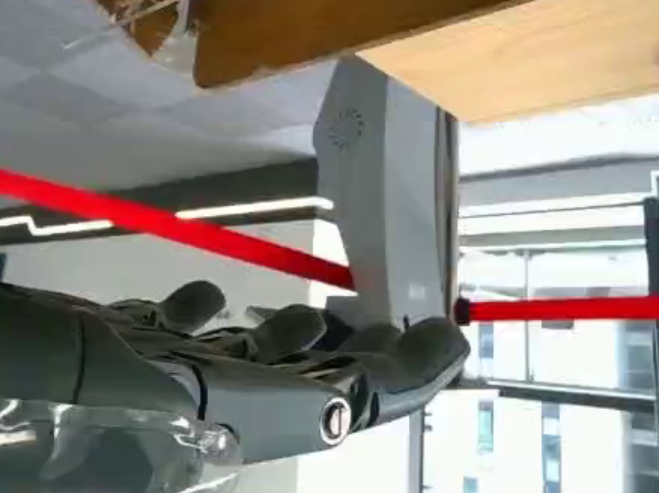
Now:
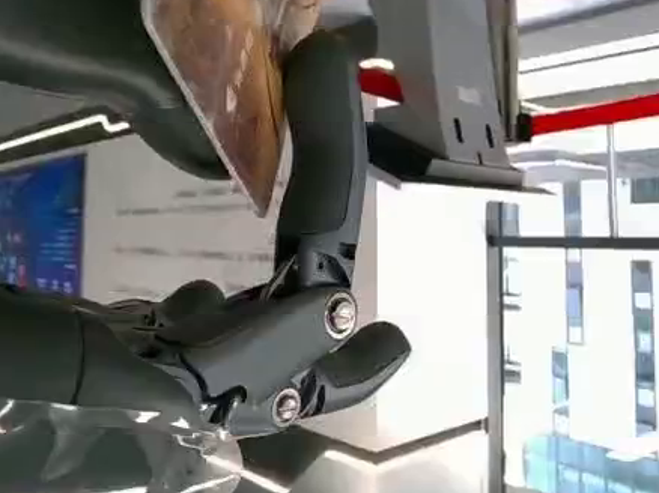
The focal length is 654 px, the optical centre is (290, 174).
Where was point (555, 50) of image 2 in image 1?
[483, 200]
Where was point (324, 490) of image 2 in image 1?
out of view
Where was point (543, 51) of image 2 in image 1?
[472, 200]
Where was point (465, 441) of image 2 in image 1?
out of view
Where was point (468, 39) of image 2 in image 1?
[418, 234]
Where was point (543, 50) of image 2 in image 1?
[472, 199]
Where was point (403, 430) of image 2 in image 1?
out of view
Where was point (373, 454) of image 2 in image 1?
out of view
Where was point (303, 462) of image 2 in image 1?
out of view
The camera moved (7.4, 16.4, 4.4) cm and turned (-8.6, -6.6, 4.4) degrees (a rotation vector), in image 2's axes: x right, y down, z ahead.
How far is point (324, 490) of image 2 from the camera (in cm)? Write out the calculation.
Match in image 1: out of view, so can't triangulate
Depth ≈ 345.0 cm
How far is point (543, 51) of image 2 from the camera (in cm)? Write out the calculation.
Match in image 1: (472, 200)
Lens distortion: small
Without the rotation = (472, 200) rotated by (8.6, 6.6, -4.4) degrees = (556, 83)
Disparity in y = 83 - 51 = 32 px
Pixels from centre = 83 - 174 = -91 px
Depth = (focal length * move down - pixels from centre * move ahead) / disparity = (654 * 16.4 - (-91) * 4.4) / 32 = (10725.6 - (-400.4)) / 32 = 11126 / 32 = 347.7 cm
